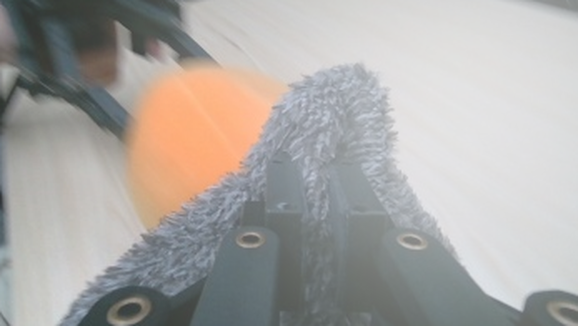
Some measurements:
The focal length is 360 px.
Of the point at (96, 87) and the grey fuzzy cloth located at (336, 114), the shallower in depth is the grey fuzzy cloth located at (336, 114).
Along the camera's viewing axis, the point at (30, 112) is 0.36 m out.
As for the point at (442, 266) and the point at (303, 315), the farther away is the point at (303, 315).
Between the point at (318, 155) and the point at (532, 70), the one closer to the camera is the point at (318, 155).
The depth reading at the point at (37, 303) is 0.21 m.
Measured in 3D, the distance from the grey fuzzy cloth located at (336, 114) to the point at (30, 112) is 0.38 m.
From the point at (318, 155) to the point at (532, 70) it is 0.35 m.
